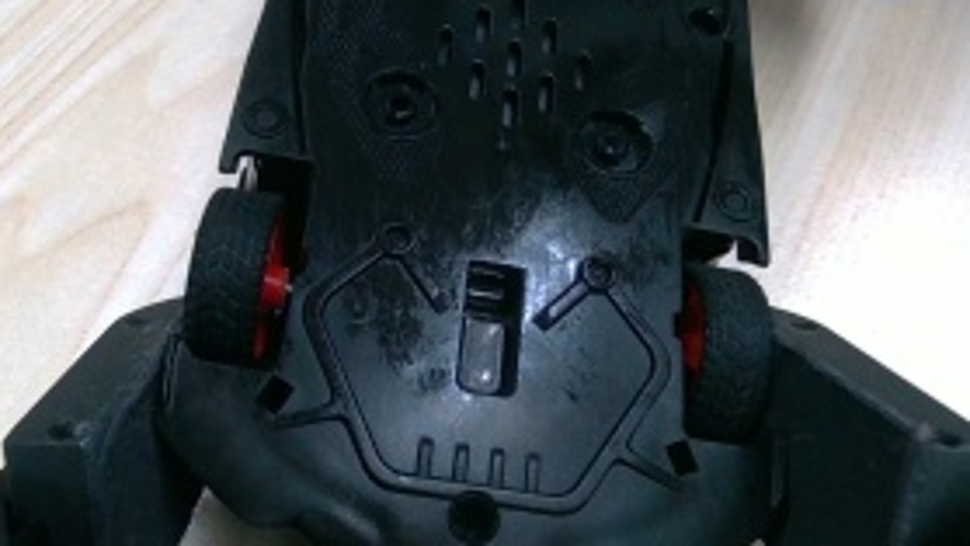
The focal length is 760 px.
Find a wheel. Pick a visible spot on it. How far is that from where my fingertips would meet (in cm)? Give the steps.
Where the fingertips would meet: at (461, 339), depth ≈ 11.2 cm
Wheel: at (238, 293), depth ≈ 7.4 cm
Ahead = object depth − fingertip depth = 7.4 − 11.2 = -3.8 cm
Right of the fingertips ≈ -2.5 cm
Down from the fingertips ≈ -0.7 cm
Total distance = √(ahead² + right² + down²) = √((-3.8)² + (-2.5)² + (-0.7)²) = 4.6 cm
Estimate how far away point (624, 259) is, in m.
0.078
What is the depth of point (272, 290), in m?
0.076
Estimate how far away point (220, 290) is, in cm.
7.4
